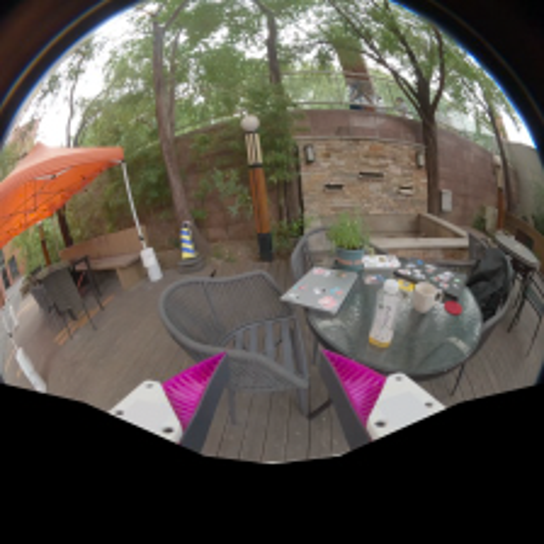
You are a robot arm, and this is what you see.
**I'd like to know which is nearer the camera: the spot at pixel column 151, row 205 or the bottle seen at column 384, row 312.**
bottle seen at column 384, row 312

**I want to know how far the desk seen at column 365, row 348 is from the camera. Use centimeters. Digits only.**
53.1

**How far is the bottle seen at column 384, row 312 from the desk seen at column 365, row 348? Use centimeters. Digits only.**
12.2

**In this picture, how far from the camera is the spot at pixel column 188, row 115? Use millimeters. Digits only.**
2566

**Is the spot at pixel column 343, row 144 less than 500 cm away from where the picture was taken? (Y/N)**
Y

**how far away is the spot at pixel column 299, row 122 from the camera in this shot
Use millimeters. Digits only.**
3027

